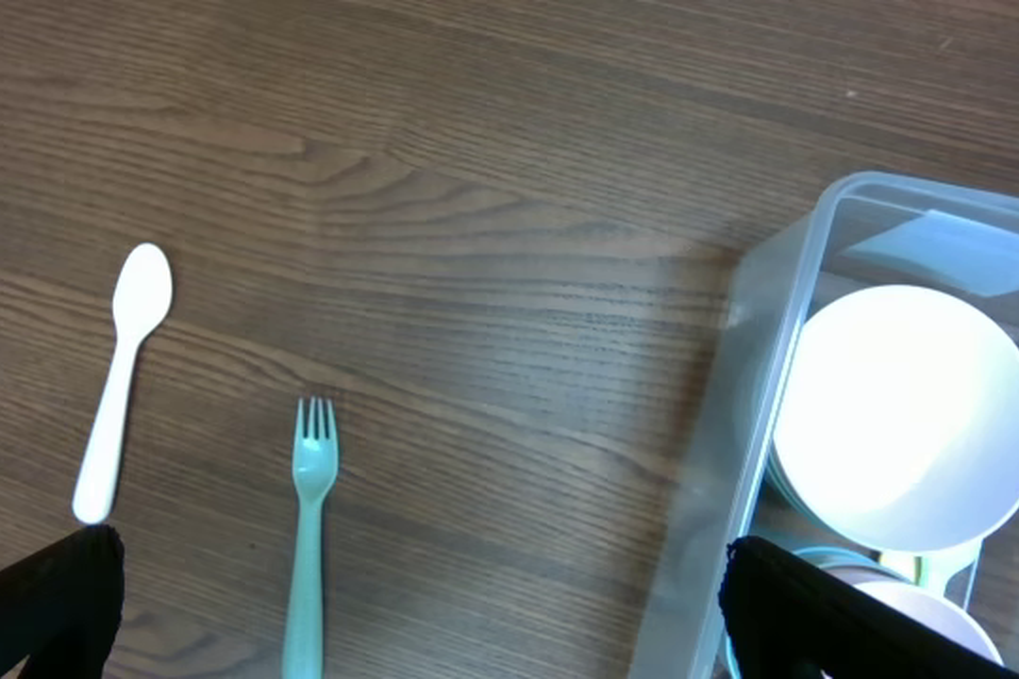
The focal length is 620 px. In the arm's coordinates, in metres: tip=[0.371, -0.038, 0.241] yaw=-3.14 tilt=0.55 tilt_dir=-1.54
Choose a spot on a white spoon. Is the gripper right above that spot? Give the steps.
White spoon: pixel (144, 285)
Where the gripper would land: (434, 444)
Error right in the image ≈ -0.166 m
Error up in the image ≈ 0.087 m
Image right, in the arm's axes = (cos(yaw), sin(yaw)) = (cos(-3.14), sin(-3.14)) = (-1.000, -0.002)
Image up, in the arm's axes = (-sin(yaw), cos(yaw)) = (0.002, -1.000)
Move = error right × image right + error up × image up = -0.166 × (-1.000, -0.002) + 0.087 × (0.002, -1.000) = (0.166, -0.087) m
Goal = tip + move = (0.371, -0.038) + (0.166, -0.087) = (0.537, -0.125) m
Distance to move = √(0.166² + (-0.087)²) = 0.187 m
Lined up (within 0.02 m)? 0.187 ≥ 0.02, so no
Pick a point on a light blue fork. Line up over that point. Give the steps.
Light blue fork: pixel (316, 442)
Where the gripper would land: (434, 444)
Error right in the image ≈ -0.065 m
Error up in the image ≈ 0.001 m
Image right, in the arm's axes = (cos(yaw), sin(yaw)) = (cos(-3.14), sin(-3.14)) = (-1.000, -0.002)
Image up, in the arm's axes = (-sin(yaw), cos(yaw)) = (0.002, -1.000)
Move = error right × image right + error up × image up = -0.065 × (-1.000, -0.002) + 0.001 × (0.002, -1.000) = (0.065, -0.001) m
Goal = tip + move = (0.371, -0.038) + (0.065, -0.001) = (0.436, -0.039) m
Distance to move = √(0.065² + (-0.001)²) = 0.065 m
Already lined up (within 0.02 m)? 0.065 ≥ 0.02, so no
